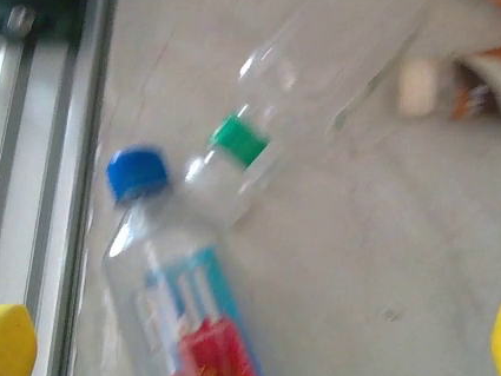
Query: From the viewpoint of someone standing in front of the camera but facing toward the lens, on which side, left or right, does the green-cap bottle at (320, 83) sit relative to the blue-cap bottle at (196, 342)?
Result: left
Query: Which would a lidar pulse from the camera bounce back from sooner: the green-cap bottle at (320, 83) or the blue-cap bottle at (196, 342)?
Result: the blue-cap bottle
Query: If a cord tied at the lens exactly reached the blue-cap bottle at (196, 342), would it be too short for the green-cap bottle at (320, 83)?
Result: yes
Query: Which direction, right or left, in the image should the blue-cap bottle at (196, 342) be carried to place it onto the green-cap bottle at (320, 83)?
Result: right
